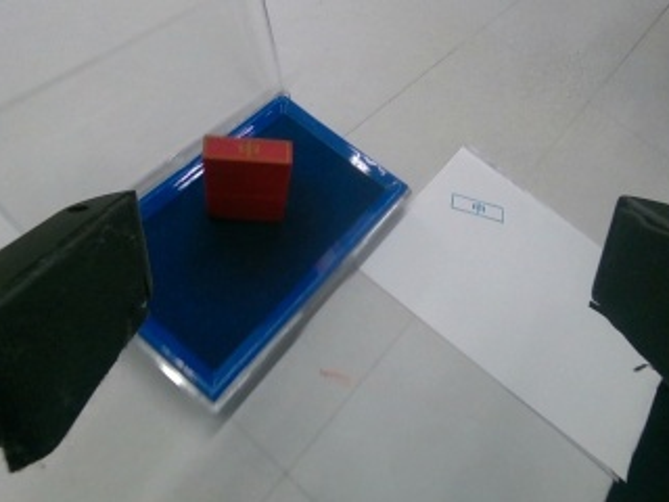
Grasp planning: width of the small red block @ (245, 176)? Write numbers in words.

Three centimetres.

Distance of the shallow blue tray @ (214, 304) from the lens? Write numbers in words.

Eighteen centimetres.

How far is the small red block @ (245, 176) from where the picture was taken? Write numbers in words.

Seventeen centimetres.

